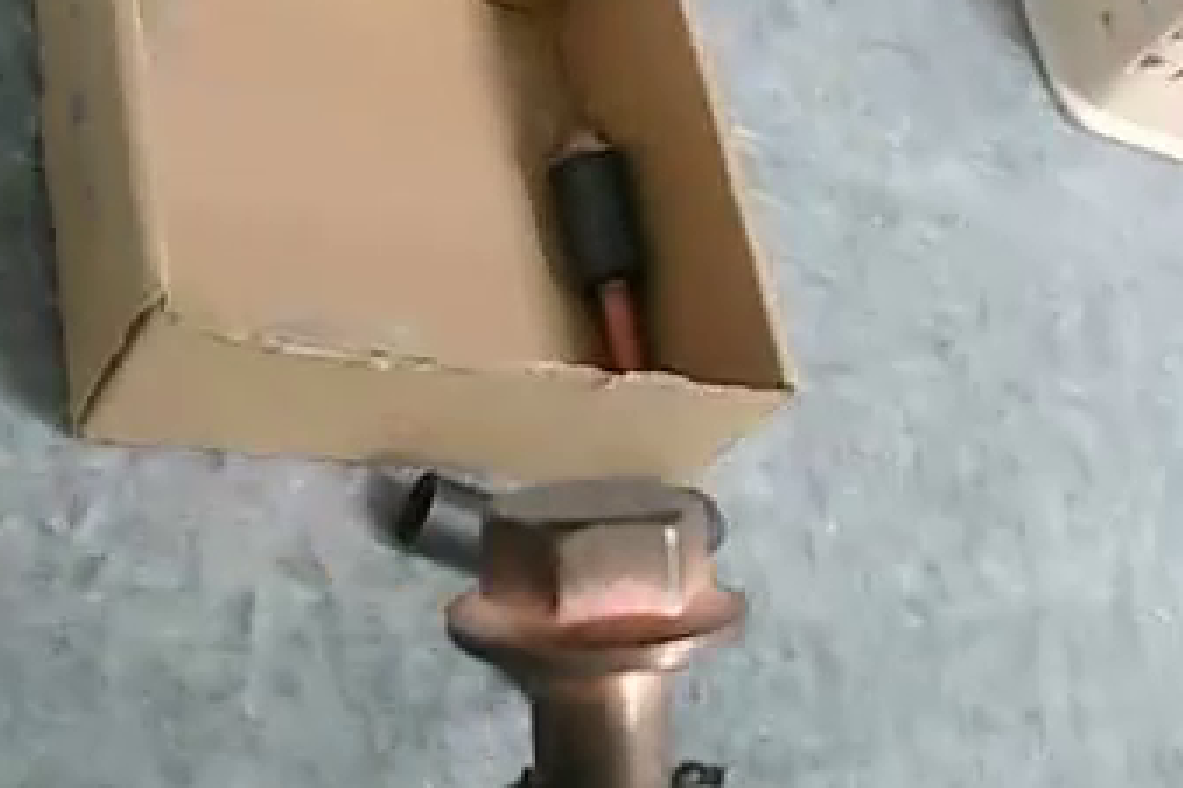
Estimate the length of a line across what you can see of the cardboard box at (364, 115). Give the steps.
Actual size ≈ 16.0 cm
Edge pixels: (43, 115), (719, 115)
Apparent size = 719 − 43 = 676 px
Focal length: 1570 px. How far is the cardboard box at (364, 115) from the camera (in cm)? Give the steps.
Depth = focal length × actual size / apparent size = 1570 × 16.0 / 676 = 37.2 cm
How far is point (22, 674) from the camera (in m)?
0.295
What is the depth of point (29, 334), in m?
0.326
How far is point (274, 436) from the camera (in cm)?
33.3
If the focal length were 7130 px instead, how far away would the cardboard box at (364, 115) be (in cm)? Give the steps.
Depth = focal length × actual size / apparent size = 7130 × 16.0 / 676 = 168.8 cm
